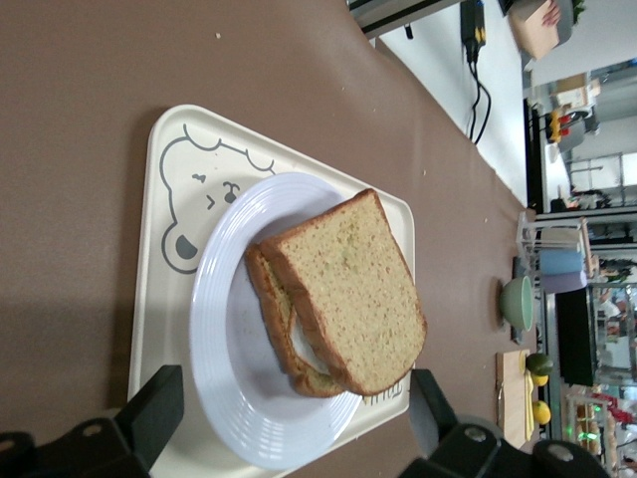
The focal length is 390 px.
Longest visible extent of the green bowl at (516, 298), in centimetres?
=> 12
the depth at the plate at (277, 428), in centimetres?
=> 28
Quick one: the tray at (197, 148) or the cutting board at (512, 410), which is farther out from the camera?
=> cutting board
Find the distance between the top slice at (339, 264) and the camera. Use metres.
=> 0.29
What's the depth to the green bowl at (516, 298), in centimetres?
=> 92
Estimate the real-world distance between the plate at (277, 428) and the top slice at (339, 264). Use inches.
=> 5
